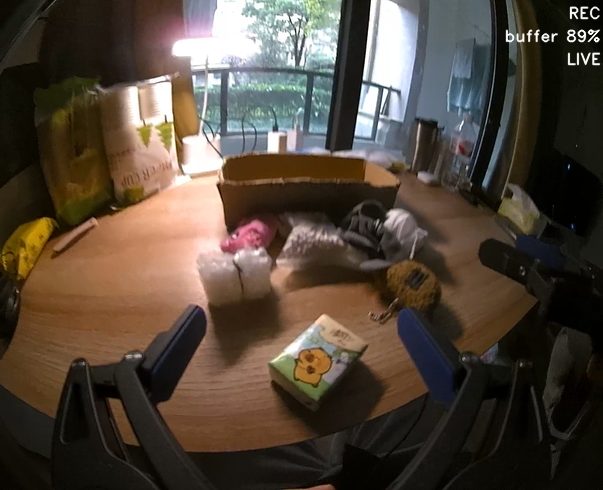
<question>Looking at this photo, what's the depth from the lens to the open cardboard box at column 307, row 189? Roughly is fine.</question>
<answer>29 cm.</answer>
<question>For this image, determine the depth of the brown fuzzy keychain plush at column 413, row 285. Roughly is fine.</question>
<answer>21 cm.</answer>
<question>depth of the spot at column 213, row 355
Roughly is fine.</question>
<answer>16 cm.</answer>
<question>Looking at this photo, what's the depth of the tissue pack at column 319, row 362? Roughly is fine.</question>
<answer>14 cm.</answer>
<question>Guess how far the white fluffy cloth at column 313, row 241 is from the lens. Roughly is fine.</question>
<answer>25 cm.</answer>
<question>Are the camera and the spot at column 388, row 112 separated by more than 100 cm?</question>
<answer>Yes.</answer>
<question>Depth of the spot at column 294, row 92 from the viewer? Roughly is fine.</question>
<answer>62 cm.</answer>
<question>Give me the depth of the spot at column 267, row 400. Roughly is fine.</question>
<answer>14 cm.</answer>
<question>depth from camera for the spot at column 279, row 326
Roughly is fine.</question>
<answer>19 cm.</answer>
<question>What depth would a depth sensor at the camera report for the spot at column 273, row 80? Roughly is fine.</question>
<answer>58 cm.</answer>
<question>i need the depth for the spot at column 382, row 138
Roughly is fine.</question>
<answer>214 cm.</answer>
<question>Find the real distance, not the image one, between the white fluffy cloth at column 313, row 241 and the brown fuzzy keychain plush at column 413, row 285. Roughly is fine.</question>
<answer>11 cm.</answer>
